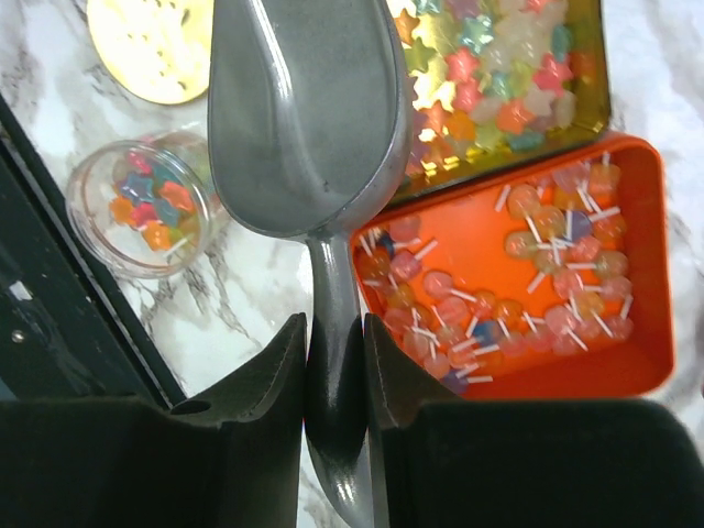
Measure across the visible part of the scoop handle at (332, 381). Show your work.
True size ≈ 1.2 cm
Edge pixels: (306, 383), (363, 380)
Apparent size = sqrt((363 - 306)^2 + (383 - 380)^2) = 57 px
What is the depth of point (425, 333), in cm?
33.4
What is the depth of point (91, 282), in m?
0.347
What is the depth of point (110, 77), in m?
0.278
